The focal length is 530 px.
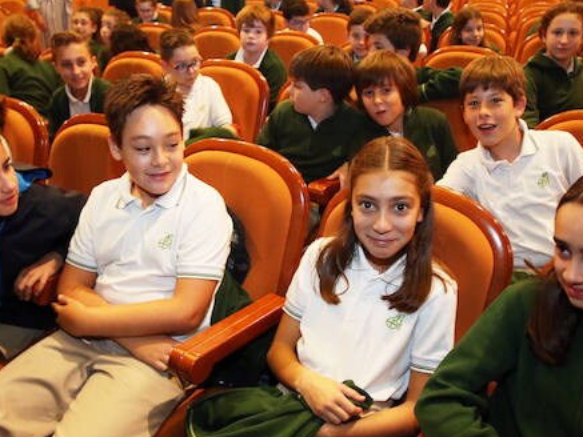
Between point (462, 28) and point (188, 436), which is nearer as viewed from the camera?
point (188, 436)

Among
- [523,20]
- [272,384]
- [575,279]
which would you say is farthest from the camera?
[523,20]

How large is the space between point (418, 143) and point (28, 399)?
1735mm

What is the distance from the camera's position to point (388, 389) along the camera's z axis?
4.24ft

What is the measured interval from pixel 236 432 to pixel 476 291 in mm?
696

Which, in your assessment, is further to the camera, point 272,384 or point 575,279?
point 272,384

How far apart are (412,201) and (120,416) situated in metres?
0.93

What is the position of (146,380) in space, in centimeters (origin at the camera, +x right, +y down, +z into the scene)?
(-40, 45, 148)

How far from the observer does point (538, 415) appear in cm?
107

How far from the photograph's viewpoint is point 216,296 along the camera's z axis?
1.62 metres

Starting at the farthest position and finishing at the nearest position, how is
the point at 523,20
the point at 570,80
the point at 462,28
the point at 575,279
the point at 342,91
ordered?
1. the point at 523,20
2. the point at 462,28
3. the point at 570,80
4. the point at 342,91
5. the point at 575,279

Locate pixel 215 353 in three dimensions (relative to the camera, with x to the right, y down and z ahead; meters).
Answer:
(-0.19, 0.35, 1.36)

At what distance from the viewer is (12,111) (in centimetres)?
262

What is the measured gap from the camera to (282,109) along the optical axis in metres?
2.62

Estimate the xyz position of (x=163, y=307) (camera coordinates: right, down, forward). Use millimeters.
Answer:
(-352, 250, 1491)

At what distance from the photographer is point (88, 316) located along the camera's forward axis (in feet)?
4.90

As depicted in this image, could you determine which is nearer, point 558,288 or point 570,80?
point 558,288

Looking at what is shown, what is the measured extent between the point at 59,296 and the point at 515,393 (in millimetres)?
1268

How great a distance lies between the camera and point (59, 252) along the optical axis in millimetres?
1757

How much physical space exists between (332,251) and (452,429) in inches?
20.5

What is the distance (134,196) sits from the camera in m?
1.63

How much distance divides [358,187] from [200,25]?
13.2ft

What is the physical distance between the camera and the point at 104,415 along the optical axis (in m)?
1.38
